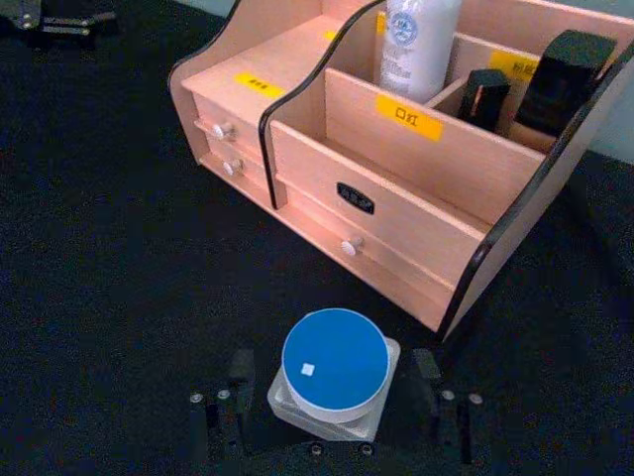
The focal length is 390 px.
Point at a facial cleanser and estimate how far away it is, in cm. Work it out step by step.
Position in the image: (417, 44)
Edge pixels: (383, 44), (450, 52)
Span in the image = sqrt((450 - 383)**2 + (52 - 44)**2) = 67 px
Real span ~ 4.2 cm
Distance = focal length * real span / span in the image = 390 * 4.2 / 67 = 24.4 cm
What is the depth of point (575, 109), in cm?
20.1
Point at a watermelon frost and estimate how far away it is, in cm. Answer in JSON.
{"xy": [334, 369], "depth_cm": 18.7}
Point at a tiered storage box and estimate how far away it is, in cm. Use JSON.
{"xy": [396, 188], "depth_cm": 21.7}
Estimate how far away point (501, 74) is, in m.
0.228
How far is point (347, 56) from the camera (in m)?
0.290
